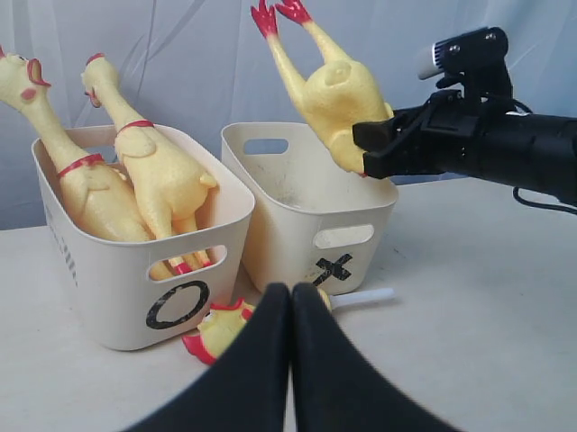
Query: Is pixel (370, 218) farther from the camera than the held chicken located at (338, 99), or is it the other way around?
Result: Pixel (370, 218) is further away.
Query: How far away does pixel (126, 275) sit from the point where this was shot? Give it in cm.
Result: It's 38.5 centimeters away.
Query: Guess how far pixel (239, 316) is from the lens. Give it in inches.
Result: The depth is 17.5 inches.
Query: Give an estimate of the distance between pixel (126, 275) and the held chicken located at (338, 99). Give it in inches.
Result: roughly 10.0 inches
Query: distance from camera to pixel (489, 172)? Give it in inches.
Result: It's roughly 14.5 inches from the lens.
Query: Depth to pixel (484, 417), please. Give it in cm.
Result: It's 45.6 centimeters away.
